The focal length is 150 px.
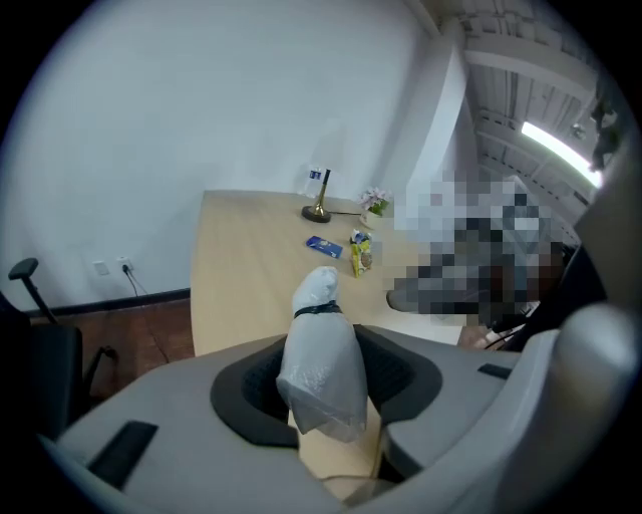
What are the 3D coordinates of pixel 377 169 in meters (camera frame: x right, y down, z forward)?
(0.450, -0.716, 1.102)

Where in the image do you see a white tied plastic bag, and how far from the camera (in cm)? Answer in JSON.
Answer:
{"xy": [322, 345], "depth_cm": 8.4}

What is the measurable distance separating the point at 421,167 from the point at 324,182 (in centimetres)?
106.9

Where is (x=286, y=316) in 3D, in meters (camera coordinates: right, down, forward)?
(-0.060, 0.099, 0.231)

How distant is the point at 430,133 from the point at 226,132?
4.609ft

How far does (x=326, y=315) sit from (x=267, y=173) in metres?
0.831

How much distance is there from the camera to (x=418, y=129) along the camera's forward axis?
2.848 feet

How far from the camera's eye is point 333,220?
2.163 feet

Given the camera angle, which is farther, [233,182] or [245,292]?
[233,182]

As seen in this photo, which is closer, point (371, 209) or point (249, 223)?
point (249, 223)

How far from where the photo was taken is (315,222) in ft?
1.924

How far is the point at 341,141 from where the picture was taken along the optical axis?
0.435m

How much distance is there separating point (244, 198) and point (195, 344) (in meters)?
0.624

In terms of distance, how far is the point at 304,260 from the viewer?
368mm

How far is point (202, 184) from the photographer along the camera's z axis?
22.11 inches

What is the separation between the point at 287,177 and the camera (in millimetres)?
783

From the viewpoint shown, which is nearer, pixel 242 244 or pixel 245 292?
pixel 245 292

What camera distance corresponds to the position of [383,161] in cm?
108.5
